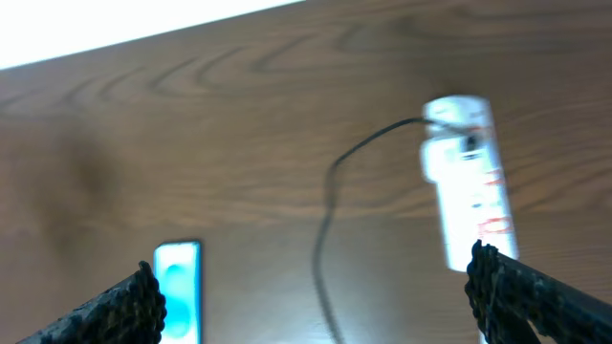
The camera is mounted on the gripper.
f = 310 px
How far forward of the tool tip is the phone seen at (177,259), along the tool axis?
28.9 centimetres along the approach axis.
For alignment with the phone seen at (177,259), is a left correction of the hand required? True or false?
true
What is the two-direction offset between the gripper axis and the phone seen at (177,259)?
The gripper should go 18.8 centimetres left and 23.9 centimetres down.
